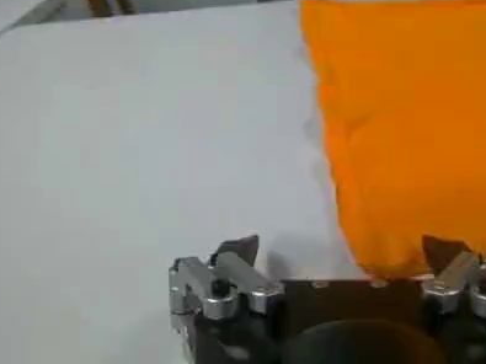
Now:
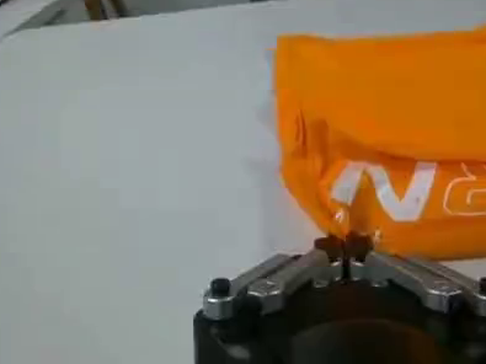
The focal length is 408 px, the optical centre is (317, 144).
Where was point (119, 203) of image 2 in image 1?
[127, 239]
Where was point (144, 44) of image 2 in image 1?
[150, 46]
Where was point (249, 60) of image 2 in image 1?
[264, 68]
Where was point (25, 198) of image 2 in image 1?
[20, 229]
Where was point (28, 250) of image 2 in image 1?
[24, 295]
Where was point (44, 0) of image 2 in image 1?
out of view
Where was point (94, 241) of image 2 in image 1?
[98, 287]
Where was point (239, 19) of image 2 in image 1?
[251, 19]
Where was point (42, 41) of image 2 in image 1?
[41, 38]
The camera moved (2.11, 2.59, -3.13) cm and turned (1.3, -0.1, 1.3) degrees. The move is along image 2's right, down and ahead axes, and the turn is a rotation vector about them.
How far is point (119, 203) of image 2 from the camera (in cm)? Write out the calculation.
In image 1: (127, 239)
Lens distortion: small
With the camera's turn undone = (127, 239) rotated by (-1.3, 0.1, -1.3) degrees = (129, 253)
Shift in y = 253 − 203 = 50 px
Pixels from centre = 253 − 144 = 109 px
Depth = (focal length × move down − pixels from centre × move ahead) ÷ shift = (408 × 2.59 − 109 × (-3.13)) ÷ 50 = (1056.72 − (-341.17)) ÷ 50 = 1397.89 ÷ 50 = 28.0 cm
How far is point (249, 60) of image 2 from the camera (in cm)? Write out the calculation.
In image 1: (264, 68)
Lens distortion: small
With the camera's turn undone = (264, 68) rotated by (-1.3, 0.1, -1.3) degrees = (263, 79)
Shift in y = 79 − 60 = 19 px
Pixels from centre = 79 − 144 = -65 px
Depth = (focal length × move down − pixels from centre × move ahead) ÷ shift = (408 × 2.59 − (-65) × (-3.13)) ÷ 19 = (1056.72 − 203.45) ÷ 19 = 853.27 ÷ 19 = 44.9 cm
